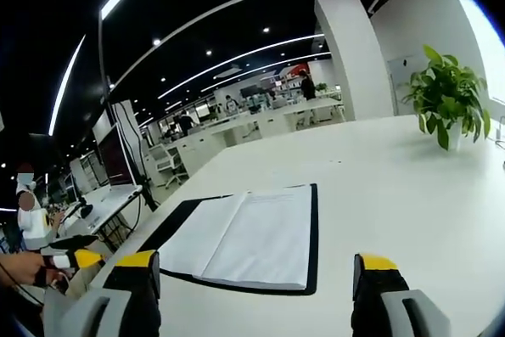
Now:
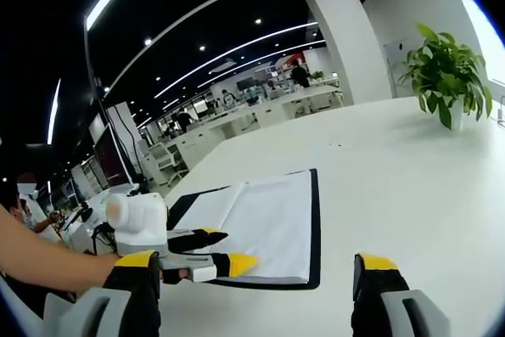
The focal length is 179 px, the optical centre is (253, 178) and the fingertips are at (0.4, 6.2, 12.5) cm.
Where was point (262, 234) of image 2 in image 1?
[263, 244]
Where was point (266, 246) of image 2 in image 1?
[267, 255]
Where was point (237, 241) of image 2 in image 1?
[238, 250]
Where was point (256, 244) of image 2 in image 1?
[257, 253]
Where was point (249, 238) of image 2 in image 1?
[251, 248]
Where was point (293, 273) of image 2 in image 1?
[292, 279]
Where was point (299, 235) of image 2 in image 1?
[298, 246]
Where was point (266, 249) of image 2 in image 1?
[267, 258]
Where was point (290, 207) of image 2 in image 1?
[291, 219]
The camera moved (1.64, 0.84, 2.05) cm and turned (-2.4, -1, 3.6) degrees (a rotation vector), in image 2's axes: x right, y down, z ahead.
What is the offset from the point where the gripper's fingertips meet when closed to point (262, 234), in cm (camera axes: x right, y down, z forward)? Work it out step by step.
Same point in image 1: (263, 244)
Lens distortion: small
With the camera's turn undone = (263, 244) rotated by (2.4, 1, -3.6) degrees = (270, 235)
Shift in x = 270 - 262 = 8 px, too small to triangulate
Depth ~ 30.4 cm
Right of the camera ~ 1.6 cm
Down from the camera ~ 9.8 cm
From the fingertips = (right, down, depth) - fingertips = (1.6, 9.8, 30.4) - (0.4, 6.2, 12.5) = (1.2, 3.6, 17.9) cm
If I closed now, would that point be between the fingertips? no
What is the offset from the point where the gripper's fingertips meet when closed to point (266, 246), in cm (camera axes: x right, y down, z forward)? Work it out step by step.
Same point in image 1: (267, 255)
Lens distortion: small
With the camera's turn undone = (267, 255) rotated by (2.4, 1, -3.6) degrees = (274, 245)
Shift in x = 274 - 266 = 8 px, too small to triangulate
Depth ~ 27.6 cm
Right of the camera ~ 2.2 cm
Down from the camera ~ 11.0 cm
From the fingertips = (right, down, depth) - fingertips = (2.2, 11.0, 27.6) - (0.4, 6.2, 12.5) = (1.8, 4.8, 15.1) cm
If I closed now, would that point be between the fingertips? no
